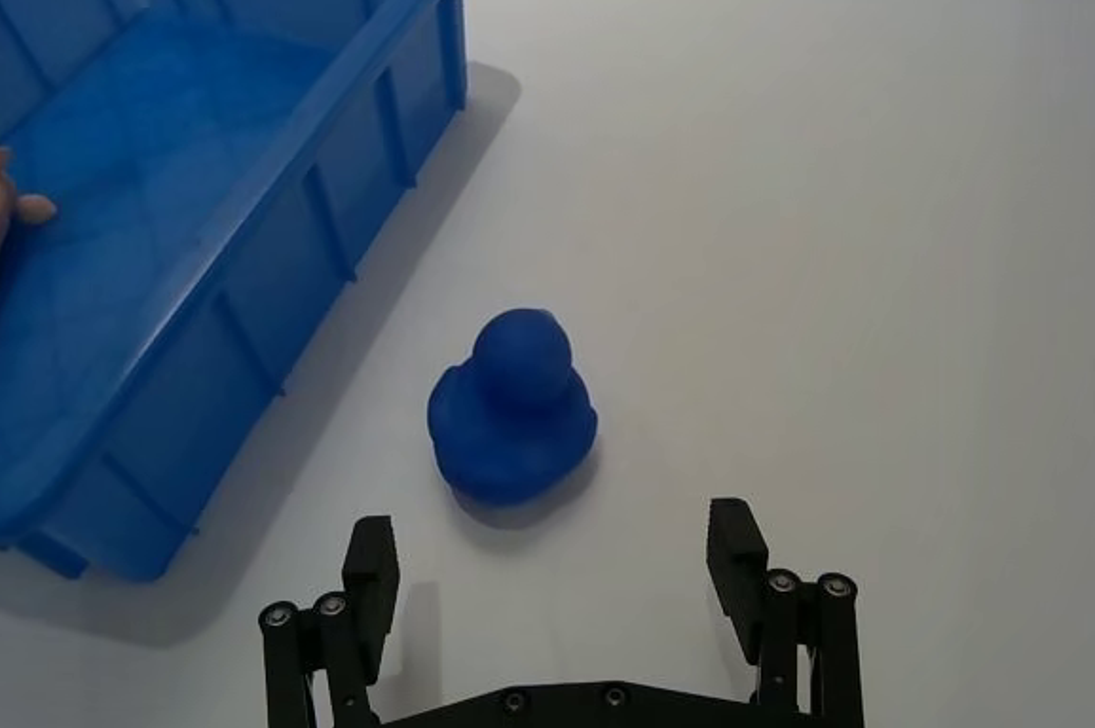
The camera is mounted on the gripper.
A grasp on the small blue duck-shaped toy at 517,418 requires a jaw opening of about 4 centimeters.
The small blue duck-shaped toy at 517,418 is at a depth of 20 centimeters.
